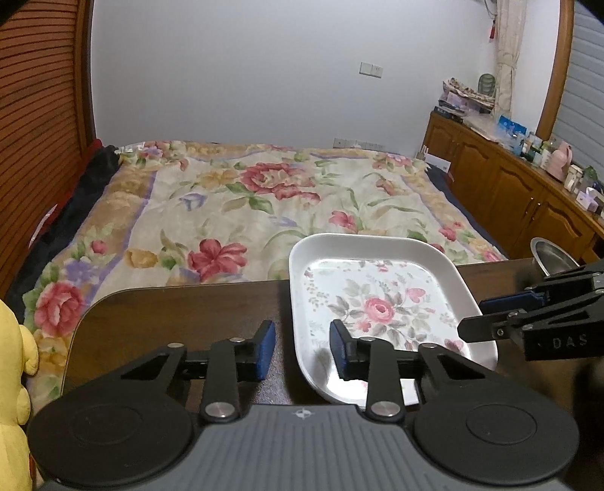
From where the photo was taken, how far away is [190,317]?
184mm

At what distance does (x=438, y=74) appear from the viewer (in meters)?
1.66

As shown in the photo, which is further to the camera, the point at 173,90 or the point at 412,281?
the point at 173,90

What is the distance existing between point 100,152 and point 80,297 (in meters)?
0.62

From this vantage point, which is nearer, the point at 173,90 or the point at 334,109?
the point at 173,90

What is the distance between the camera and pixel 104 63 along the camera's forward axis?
44.63 inches

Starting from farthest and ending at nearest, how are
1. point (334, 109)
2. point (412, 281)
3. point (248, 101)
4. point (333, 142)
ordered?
1. point (333, 142)
2. point (334, 109)
3. point (248, 101)
4. point (412, 281)

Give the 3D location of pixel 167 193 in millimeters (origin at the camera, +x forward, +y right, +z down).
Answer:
(791, -432, -213)

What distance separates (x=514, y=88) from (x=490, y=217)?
1.11 m

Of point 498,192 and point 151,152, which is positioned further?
point 498,192

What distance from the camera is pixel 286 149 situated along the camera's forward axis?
1.20 m

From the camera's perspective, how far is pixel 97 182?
695 millimetres

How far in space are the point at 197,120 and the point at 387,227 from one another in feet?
5.04

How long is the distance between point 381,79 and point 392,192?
49.79 inches

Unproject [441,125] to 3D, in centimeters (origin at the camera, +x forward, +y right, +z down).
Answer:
(180.9, 106.0, -106.1)

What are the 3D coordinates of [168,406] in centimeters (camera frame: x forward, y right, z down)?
(5.7, -3.4, 3.6)

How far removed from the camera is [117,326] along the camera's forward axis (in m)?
0.17

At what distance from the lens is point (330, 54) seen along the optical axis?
150.3cm

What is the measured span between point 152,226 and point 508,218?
1.74m

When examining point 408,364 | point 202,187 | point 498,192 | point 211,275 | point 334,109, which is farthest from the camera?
point 334,109

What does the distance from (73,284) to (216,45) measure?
65.86 inches

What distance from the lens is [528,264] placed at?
0.30 meters

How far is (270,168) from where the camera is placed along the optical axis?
1.02 m
